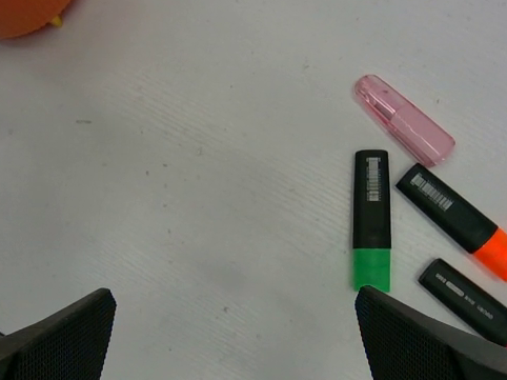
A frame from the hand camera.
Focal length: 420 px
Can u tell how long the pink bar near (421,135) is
Roughly 85 mm at its longest.

